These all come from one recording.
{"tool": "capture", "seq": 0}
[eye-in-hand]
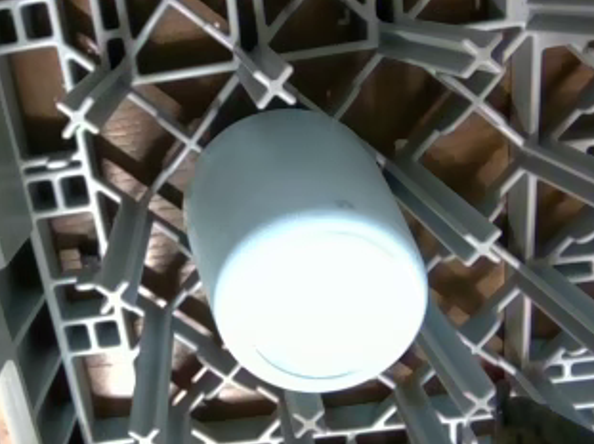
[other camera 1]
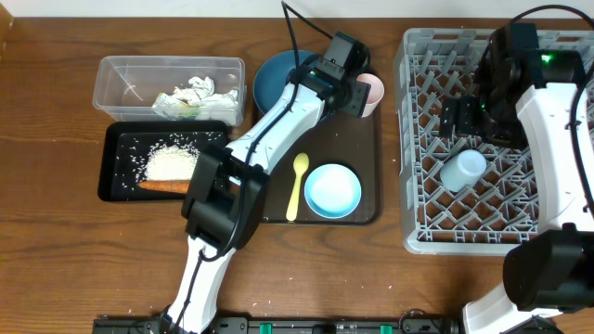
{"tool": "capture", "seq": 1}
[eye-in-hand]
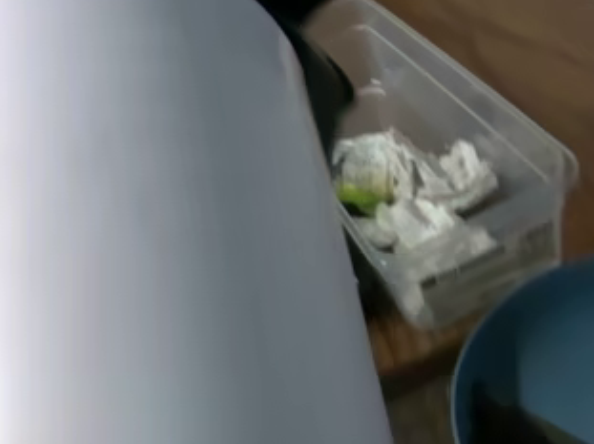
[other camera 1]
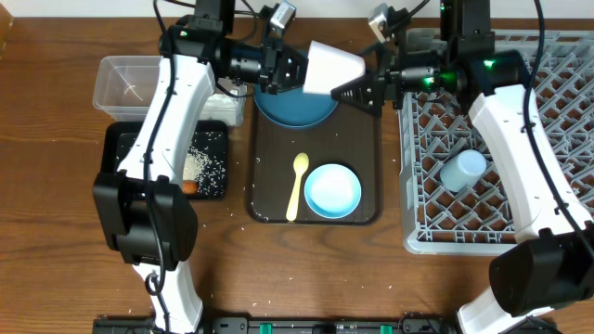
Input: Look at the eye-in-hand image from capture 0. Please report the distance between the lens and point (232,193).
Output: 18 cm.
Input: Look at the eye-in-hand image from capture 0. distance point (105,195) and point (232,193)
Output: Roughly 8 cm.
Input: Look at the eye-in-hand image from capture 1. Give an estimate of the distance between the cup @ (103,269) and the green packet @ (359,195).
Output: Close to 47 cm.
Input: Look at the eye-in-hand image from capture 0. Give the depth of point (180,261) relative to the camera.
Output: 27 cm from the camera.
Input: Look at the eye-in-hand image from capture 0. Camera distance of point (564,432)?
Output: Looks like 9 cm.
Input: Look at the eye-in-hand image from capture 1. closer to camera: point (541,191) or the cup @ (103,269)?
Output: The cup @ (103,269) sits closer.
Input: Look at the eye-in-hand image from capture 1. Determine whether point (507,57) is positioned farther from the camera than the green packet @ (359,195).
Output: Yes.
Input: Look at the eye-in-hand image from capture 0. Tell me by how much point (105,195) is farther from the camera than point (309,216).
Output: 9 cm behind.
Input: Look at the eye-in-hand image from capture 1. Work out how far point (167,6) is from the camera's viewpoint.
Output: I'd say 8 cm.
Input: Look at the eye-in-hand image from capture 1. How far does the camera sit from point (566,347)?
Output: Depth: 41 cm.
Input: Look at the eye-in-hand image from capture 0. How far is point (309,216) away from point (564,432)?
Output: Somewhere around 8 cm.
